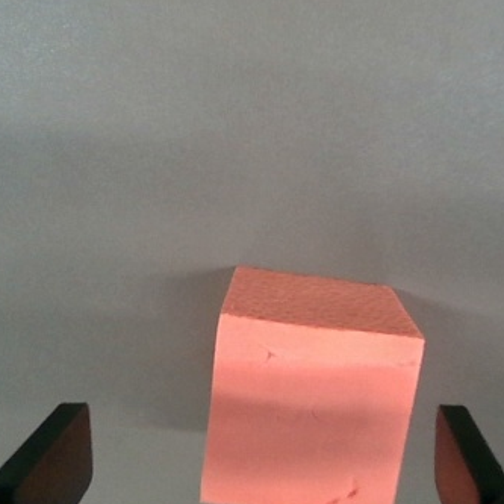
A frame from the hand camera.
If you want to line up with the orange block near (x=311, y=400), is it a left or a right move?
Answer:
For alignment with the orange block near (x=311, y=400), the direction of travel is right.
